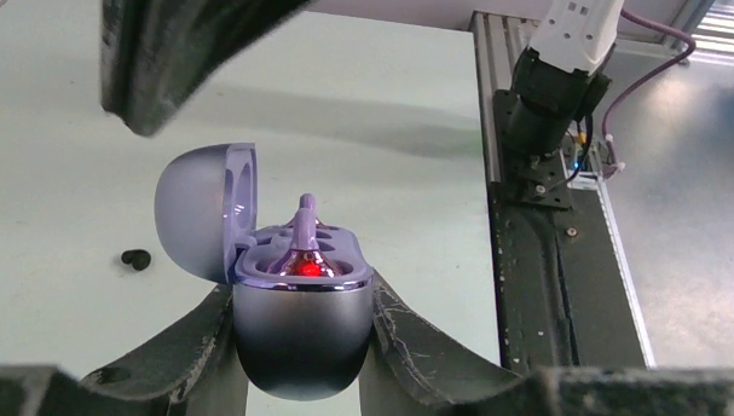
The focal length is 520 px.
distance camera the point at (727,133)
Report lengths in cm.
70.9 centimeters
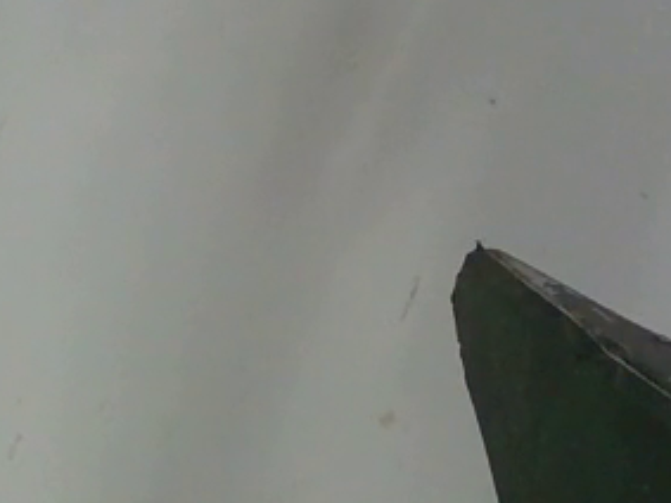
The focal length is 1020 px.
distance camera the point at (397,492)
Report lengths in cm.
45.4 centimeters
